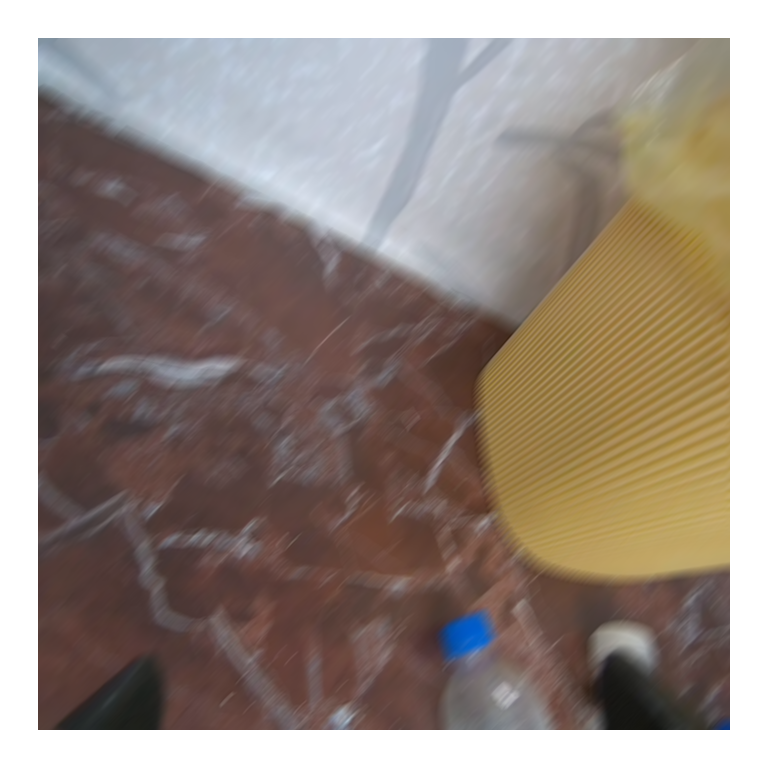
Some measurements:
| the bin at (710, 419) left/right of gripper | right |
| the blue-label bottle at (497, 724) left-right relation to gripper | right |
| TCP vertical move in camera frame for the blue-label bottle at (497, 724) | down |
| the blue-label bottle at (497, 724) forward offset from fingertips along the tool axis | 3 in |
